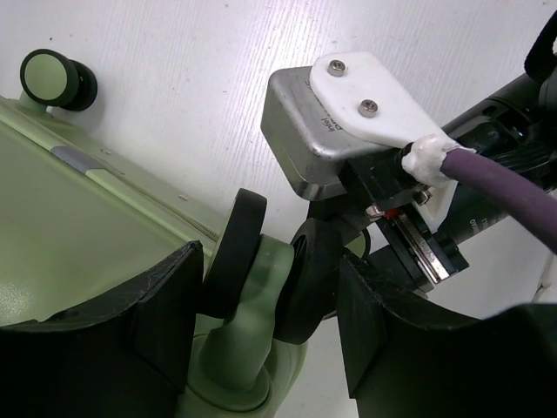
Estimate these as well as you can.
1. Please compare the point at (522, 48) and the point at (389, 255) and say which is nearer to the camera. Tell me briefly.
The point at (389, 255), I think.
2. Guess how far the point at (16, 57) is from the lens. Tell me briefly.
About 15.8 in from the camera.
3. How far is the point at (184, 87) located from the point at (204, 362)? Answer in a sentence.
I'd say 12.4 in.
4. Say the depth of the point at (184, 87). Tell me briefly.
14.3 in from the camera.
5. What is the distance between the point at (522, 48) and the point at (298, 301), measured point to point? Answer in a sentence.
It's about 12.9 in.
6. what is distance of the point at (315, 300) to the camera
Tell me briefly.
Estimated at 5.0 in.
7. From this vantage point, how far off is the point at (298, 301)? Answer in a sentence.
The depth is 4.9 in.
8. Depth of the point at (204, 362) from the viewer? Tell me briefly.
5.0 in from the camera.
